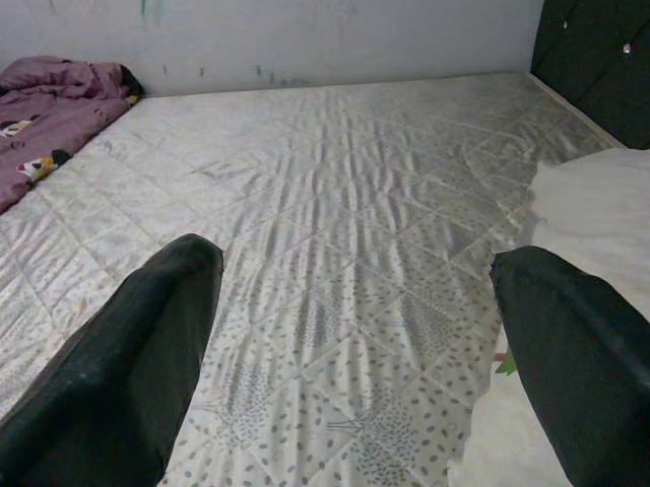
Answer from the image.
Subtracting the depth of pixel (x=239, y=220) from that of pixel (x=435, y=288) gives -6.5 inches.
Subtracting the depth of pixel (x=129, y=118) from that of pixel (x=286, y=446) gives -30.7 inches.
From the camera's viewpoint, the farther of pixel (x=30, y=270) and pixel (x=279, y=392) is pixel (x=30, y=270).
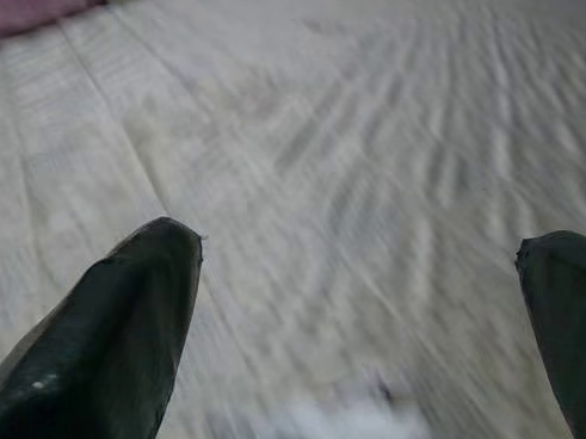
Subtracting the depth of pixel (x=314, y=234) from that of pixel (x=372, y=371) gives -4.1 inches.
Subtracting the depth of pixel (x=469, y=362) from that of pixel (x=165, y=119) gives 10.7 inches.
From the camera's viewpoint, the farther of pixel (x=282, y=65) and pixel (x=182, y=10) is pixel (x=182, y=10).
